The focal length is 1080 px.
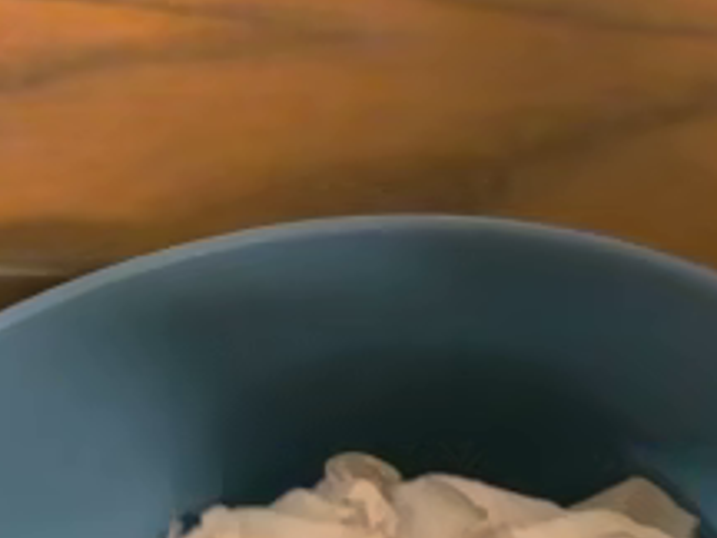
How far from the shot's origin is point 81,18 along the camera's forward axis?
0.707 ft

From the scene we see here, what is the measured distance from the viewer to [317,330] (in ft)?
0.49

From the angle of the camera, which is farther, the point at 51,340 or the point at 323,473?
the point at 323,473

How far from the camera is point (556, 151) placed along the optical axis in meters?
0.20

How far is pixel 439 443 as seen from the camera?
0.544 feet

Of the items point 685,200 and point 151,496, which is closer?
point 151,496

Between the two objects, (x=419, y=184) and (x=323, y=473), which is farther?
(x=419, y=184)

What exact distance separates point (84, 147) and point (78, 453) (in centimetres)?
7.2

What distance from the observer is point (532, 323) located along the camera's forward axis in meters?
0.15

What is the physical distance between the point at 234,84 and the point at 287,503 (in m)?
0.08

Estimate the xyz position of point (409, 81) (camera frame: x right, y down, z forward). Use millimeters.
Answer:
(10, -36, 209)

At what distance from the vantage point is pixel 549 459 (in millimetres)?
164

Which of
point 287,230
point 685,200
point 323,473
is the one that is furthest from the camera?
point 685,200

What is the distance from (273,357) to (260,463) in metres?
0.02

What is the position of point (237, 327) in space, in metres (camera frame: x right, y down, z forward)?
(-0.015, 0.008, 0.149)

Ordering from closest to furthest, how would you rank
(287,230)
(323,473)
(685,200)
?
(287,230) → (323,473) → (685,200)

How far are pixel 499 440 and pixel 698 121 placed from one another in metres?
0.08

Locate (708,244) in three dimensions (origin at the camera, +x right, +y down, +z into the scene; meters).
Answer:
(0.066, -0.005, 0.196)

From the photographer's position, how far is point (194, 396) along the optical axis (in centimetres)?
15.5

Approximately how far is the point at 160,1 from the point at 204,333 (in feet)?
0.30

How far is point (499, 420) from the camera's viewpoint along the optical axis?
16.0 cm

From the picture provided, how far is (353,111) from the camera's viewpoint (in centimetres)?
20.7
